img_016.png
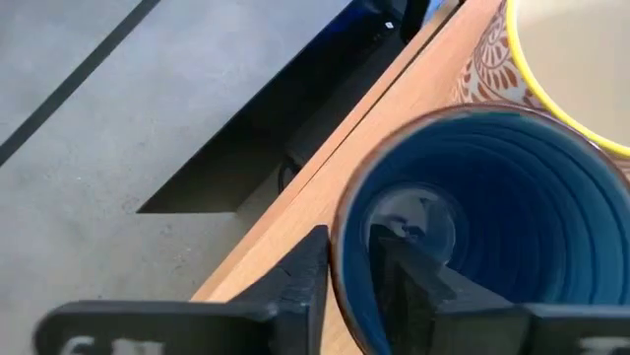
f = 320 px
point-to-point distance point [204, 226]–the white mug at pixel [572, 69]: 108 cm.
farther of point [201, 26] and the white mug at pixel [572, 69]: Point [201, 26].
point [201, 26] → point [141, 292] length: 102 cm.
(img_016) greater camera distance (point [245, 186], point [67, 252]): Point [67, 252].
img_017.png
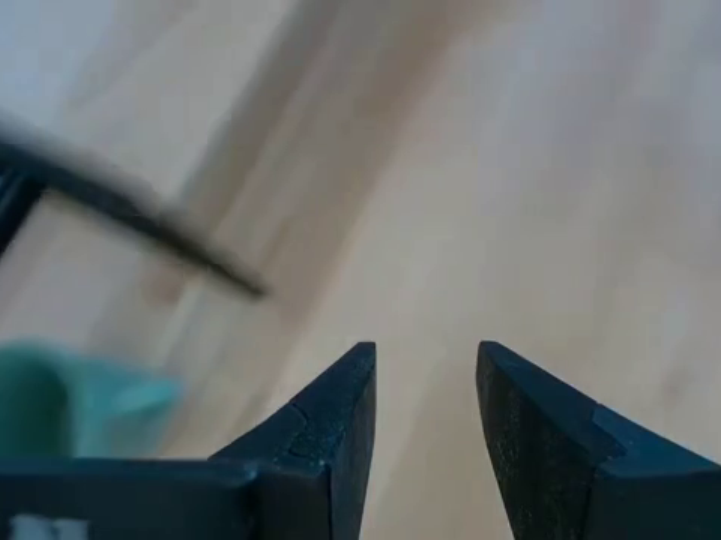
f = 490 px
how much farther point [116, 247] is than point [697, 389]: 6 cm.
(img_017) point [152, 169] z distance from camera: 38 cm.
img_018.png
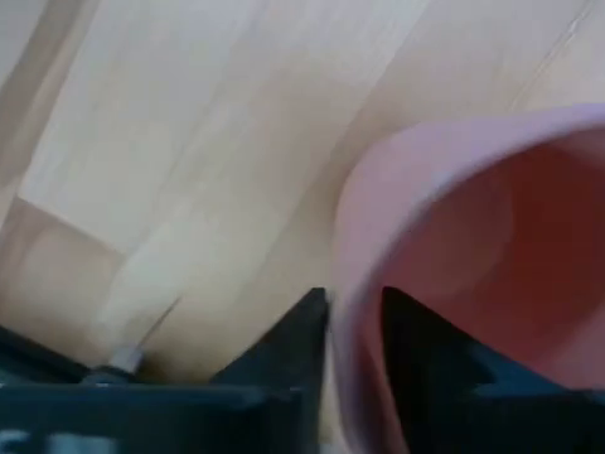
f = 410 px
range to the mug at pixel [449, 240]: 16 cm.
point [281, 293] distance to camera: 17 cm.
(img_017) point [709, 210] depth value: 33 cm.
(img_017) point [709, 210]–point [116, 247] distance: 43 cm.
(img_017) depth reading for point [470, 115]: 37 cm.
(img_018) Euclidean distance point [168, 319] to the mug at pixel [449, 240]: 12 cm.
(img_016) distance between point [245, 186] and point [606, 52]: 78 cm.
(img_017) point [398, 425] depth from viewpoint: 32 cm.
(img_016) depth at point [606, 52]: 20 cm.
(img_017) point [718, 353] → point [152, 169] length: 43 cm.
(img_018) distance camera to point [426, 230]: 15 cm.
